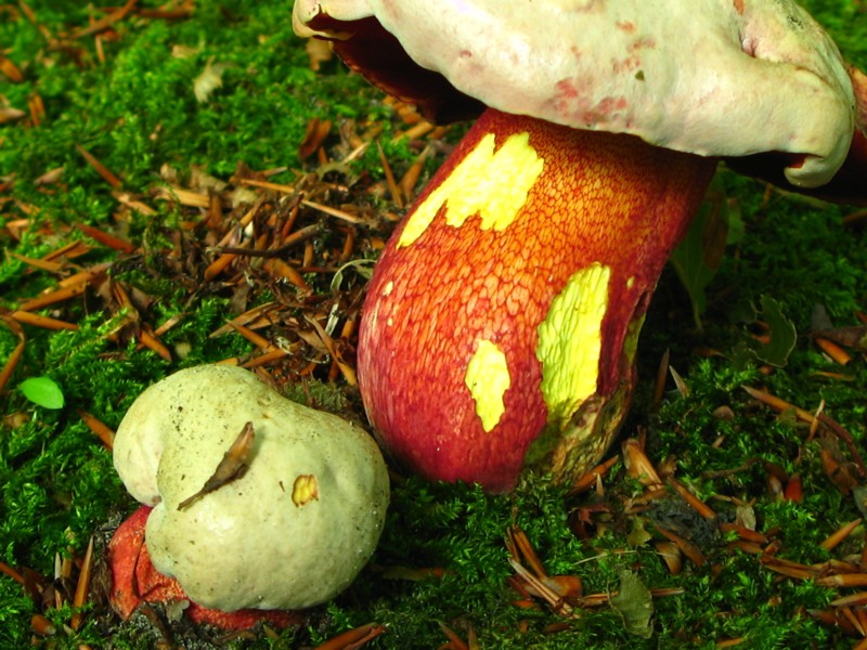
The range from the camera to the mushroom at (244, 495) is 24.9 centimeters.
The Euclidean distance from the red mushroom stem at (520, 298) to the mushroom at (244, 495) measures 7.6 centimeters.
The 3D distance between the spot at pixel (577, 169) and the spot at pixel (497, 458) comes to 7.0 centimeters.
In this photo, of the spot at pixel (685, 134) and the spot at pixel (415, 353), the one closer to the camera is the spot at pixel (685, 134).
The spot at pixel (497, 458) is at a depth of 29.4 centimeters.
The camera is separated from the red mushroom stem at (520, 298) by 28.0 centimeters.
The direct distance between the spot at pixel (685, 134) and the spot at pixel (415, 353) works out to 8.3 centimeters.
